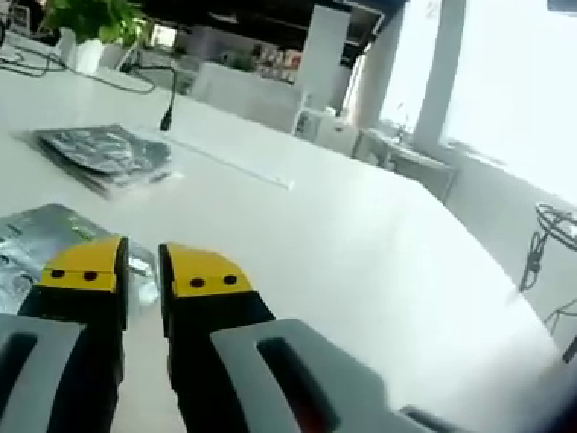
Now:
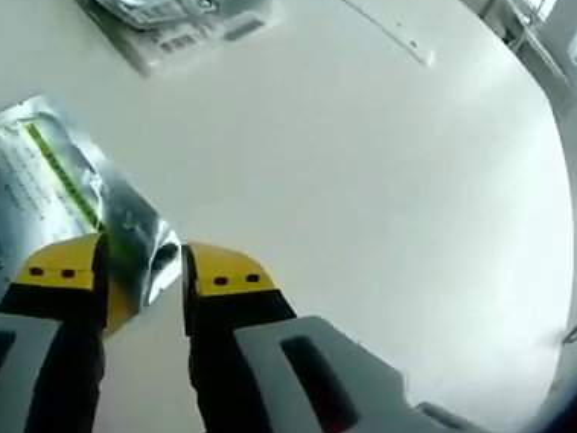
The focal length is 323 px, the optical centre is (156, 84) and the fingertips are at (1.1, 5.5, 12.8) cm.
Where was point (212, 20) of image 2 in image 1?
[140, 172]
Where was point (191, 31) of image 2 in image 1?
[129, 177]
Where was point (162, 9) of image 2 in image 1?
[108, 166]
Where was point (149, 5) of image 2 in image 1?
[100, 163]
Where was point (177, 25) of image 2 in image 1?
[120, 174]
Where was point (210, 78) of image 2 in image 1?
[148, 202]
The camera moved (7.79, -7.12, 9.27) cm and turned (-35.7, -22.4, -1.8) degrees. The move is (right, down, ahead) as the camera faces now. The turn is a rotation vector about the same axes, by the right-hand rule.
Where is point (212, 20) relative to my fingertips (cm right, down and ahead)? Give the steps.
In image 1: (140, 172)
Lens distortion: small
With the camera's turn undone = (140, 172) rotated by (35.7, 22.4, 1.8) degrees = (277, -39)
Parallax in x = 277 - 212 = 65 px
Pixels from centre = 277 - 156 = 121 px
Depth = (focal length * move right - pixels from centre * move ahead) / parallax = (323 * 7.79 - 121 * 9.27) / 65 = (2516.17 - 1121.67) / 65 = 1394.5 / 65 = 21.5 cm
Right of the camera = (x - centre x) * depth / focal length = (212 - 156) * 21.5 / 323 = 3.7 cm
Down from the camera = (y - centre y) * depth / focal length = (20 - 84) * 21.5 / 323 = -4.3 cm
Offset = (right, down, depth) - fingertips = (3.7, -4.3, 21.5) - (1.1, 5.5, 12.8) = (2.6, -9.8, 8.7) cm
If I closed now, would that point be between the fingertips? no
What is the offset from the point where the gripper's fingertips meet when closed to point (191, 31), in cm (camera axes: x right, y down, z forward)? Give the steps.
In image 1: (129, 177)
Lens distortion: small
With the camera's turn undone = (129, 177) rotated by (35.7, 22.4, 1.8) degrees = (264, -33)
Parallax in x = 264 - 191 = 73 px
Pixels from centre = 264 - 156 = 108 px
Depth = (focal length * move right - pixels from centre * move ahead) / parallax = (323 * 7.79 - 108 * 9.27) / 73 = (2516.17 - 1001.16) / 73 = 1515.01 / 73 = 20.8 cm
Right of the camera = (x - centre x) * depth / focal length = (191 - 156) * 20.8 / 323 = 2.3 cm
Down from the camera = (y - centre y) * depth / focal length = (31 - 84) * 20.8 / 323 = -3.4 cm
Offset = (right, down, depth) - fingertips = (2.3, -3.4, 20.8) - (1.1, 5.5, 12.8) = (1.2, -8.9, 8.0) cm
If I closed now, would that point be between the fingertips? no
